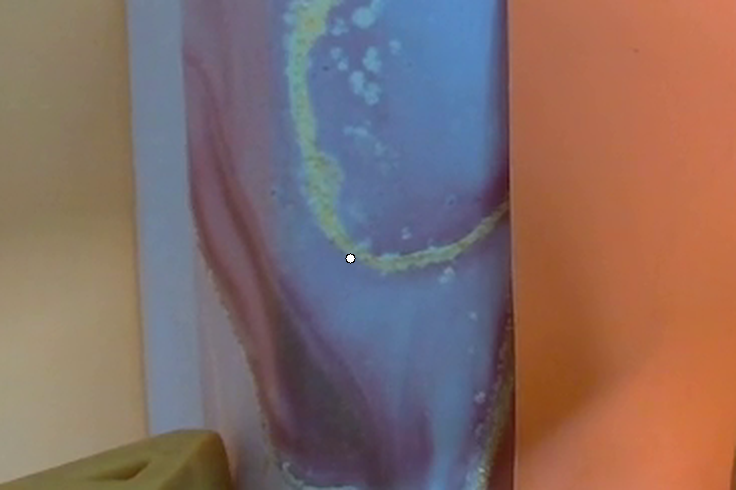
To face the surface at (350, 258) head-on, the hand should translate 14mm left and 27mm up.
